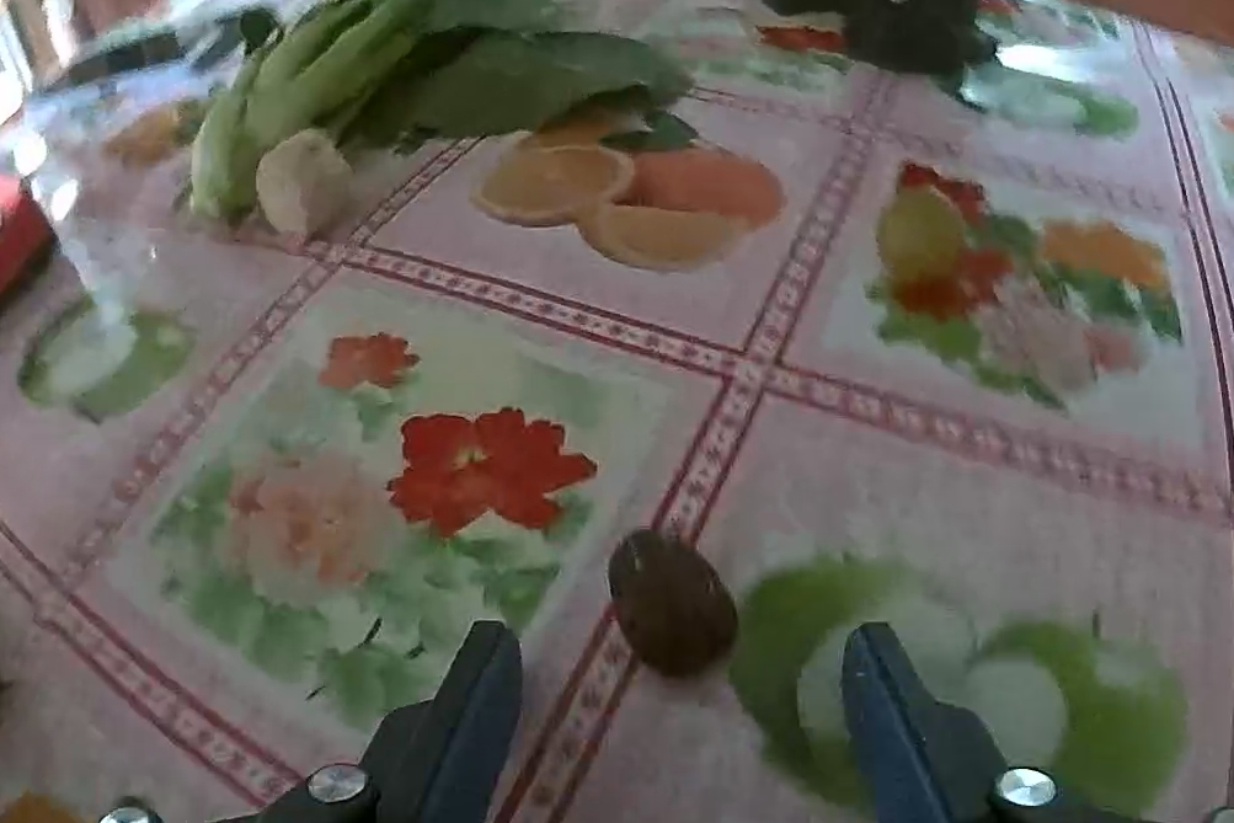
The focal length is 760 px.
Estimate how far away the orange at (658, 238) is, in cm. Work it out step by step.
Real size ≈ 4.0 cm
Opposite edges: (581, 230), (730, 247)
Apparent size = √((730 - 581)² + (247 - 230)²) = 150 px
Distance = focal length · real size / apparent size = 760 · 4.0 / 150 = 20.3 cm
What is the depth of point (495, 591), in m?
0.134
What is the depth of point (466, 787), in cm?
8.7
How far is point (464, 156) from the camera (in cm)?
22.4
